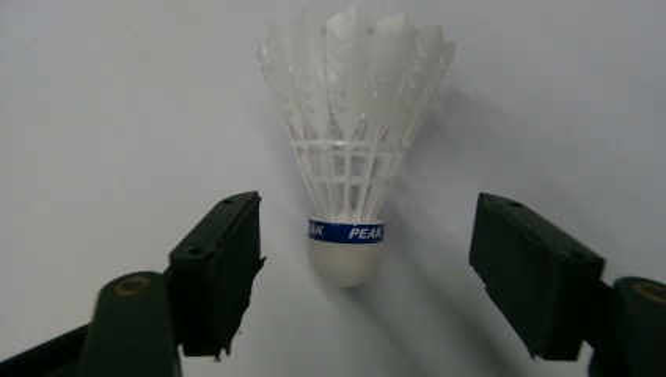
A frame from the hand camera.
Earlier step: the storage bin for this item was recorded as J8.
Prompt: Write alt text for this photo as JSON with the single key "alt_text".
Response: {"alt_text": "A white shuttlecock with a blue PEAK band on a pale surface, between two black gripper fingers"}

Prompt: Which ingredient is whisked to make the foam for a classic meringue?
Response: Egg whites

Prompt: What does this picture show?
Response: A white shuttlecock with a blue band lies on a plain pale surface between two dark gripper fingers.

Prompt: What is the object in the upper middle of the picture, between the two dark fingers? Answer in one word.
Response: Shuttlecock

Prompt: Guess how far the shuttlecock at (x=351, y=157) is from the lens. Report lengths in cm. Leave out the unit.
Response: 10.2

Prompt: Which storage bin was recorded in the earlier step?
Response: Bin J8

